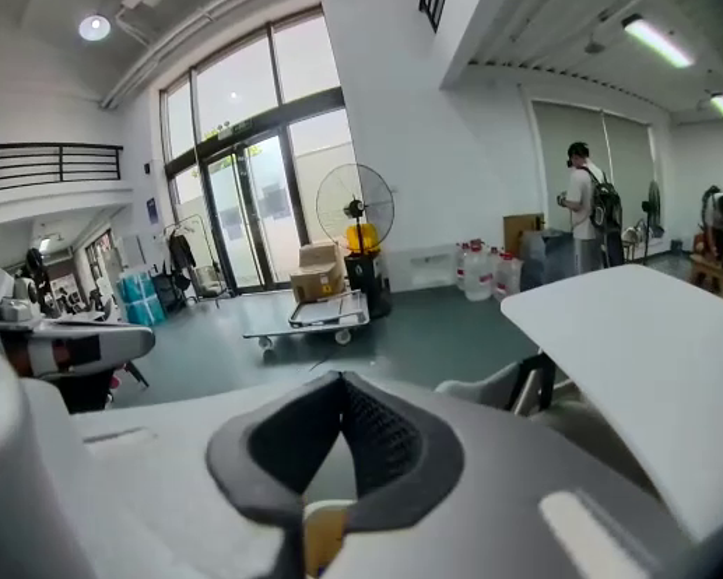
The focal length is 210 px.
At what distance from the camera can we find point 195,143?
248.0 centimetres

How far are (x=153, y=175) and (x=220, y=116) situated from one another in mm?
1715

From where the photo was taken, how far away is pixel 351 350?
1703mm

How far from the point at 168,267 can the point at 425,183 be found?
4.26 metres

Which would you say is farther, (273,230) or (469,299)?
(273,230)

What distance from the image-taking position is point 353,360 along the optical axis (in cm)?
158.1

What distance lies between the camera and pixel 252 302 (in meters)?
3.04

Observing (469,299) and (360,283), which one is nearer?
(469,299)

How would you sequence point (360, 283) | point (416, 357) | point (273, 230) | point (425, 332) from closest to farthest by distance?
point (416, 357)
point (425, 332)
point (360, 283)
point (273, 230)

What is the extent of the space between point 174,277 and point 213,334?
6.741 ft

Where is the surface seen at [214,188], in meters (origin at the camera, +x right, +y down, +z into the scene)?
(-2.481, -1.689, 2.838)

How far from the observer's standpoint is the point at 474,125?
6.673ft

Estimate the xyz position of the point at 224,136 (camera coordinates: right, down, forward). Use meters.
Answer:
(-2.173, -2.430, 2.453)

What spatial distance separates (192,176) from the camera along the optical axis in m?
2.77

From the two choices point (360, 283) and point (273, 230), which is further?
point (273, 230)

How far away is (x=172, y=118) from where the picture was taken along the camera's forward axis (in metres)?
2.35

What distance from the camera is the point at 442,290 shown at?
2.51 metres

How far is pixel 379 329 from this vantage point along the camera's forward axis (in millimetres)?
1949

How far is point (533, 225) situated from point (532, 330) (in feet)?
9.65

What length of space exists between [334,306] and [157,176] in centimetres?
414.5

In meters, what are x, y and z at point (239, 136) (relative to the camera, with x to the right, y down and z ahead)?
(-1.868, -2.362, 2.462)

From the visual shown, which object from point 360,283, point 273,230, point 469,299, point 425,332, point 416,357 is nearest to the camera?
point 416,357

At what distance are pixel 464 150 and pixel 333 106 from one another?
6.139ft
